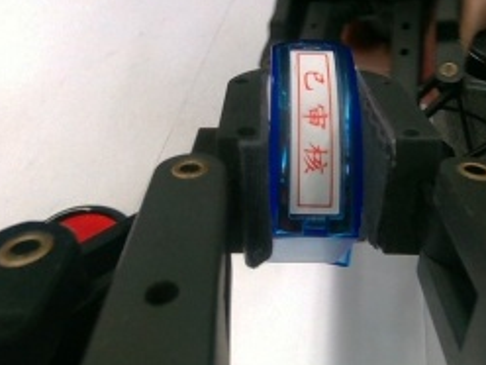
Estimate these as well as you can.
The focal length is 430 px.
> From this photo, how wide is the white label?
~1.2cm
> What's the end-to-end length of the white label?
~4.1cm
